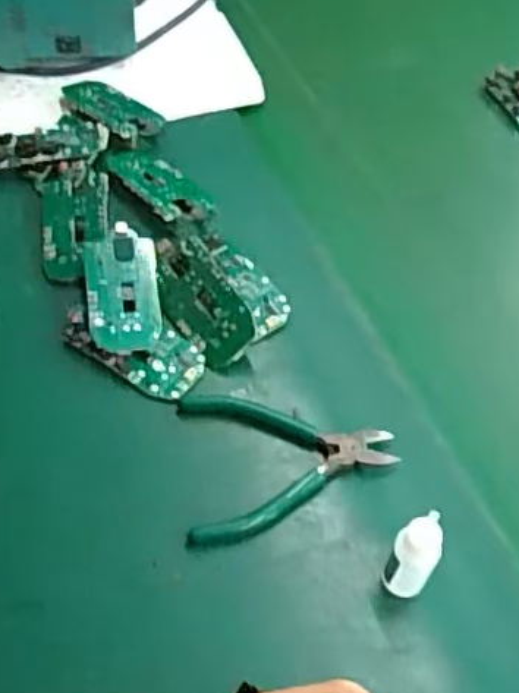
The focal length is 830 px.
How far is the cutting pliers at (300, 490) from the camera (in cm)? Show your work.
Opposite edges: (187, 544), (393, 436)
True size across the view ≈ 13.4 cm
Size in the image = √((393 − 187)² + (544 − 436)²) = 233 px
Distance from the camera = focal length × true size / size in the image = 830 × 13.4 / 233 = 47.7 cm
